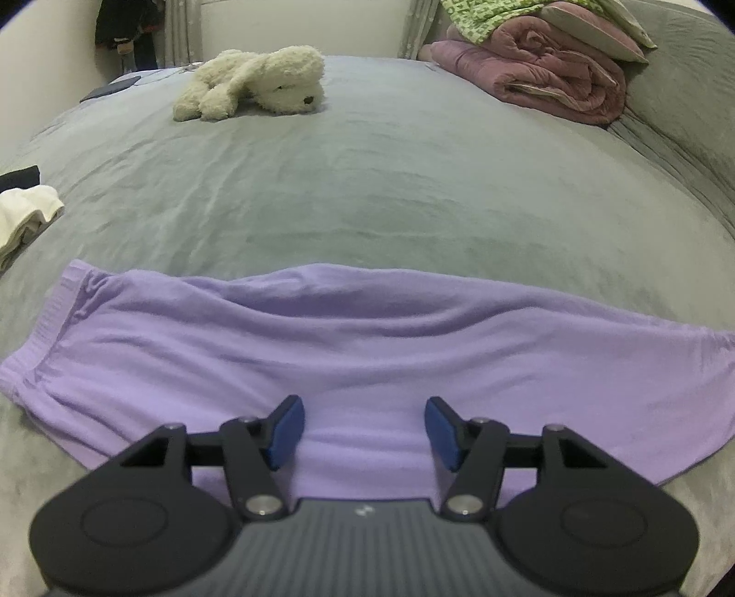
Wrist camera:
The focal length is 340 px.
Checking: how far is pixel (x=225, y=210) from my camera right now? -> It's 25.8 centimetres away.
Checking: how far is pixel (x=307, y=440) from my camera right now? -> It's 14.2 centimetres away.
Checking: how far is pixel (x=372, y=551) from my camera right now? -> It's 4.7 centimetres away.
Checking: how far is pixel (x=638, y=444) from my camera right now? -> It's 14.5 centimetres away.
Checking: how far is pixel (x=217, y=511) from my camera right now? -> It's 5.3 centimetres away.
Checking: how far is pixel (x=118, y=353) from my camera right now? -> It's 15.3 centimetres away.
